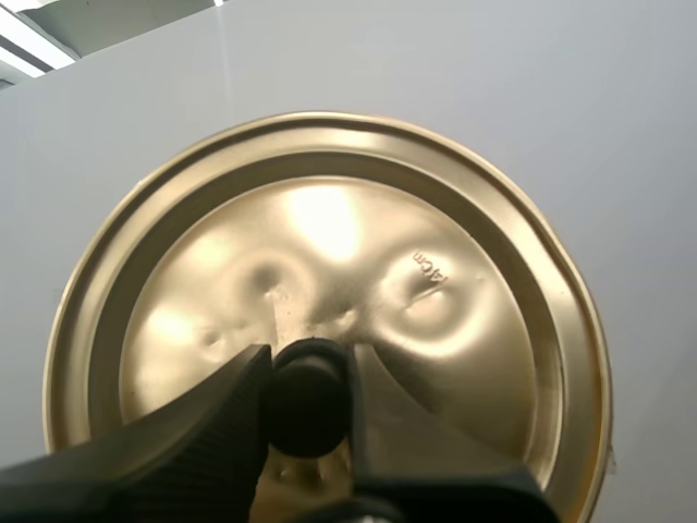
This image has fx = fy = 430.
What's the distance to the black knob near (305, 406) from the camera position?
119 millimetres
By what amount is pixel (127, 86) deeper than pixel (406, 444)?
260 millimetres
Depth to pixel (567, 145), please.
279 millimetres
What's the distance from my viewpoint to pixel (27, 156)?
327 millimetres
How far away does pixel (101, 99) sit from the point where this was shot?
327 millimetres
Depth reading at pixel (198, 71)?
321 millimetres
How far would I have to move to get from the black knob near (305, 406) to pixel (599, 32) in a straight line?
319 millimetres
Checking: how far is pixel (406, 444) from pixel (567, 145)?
271 millimetres
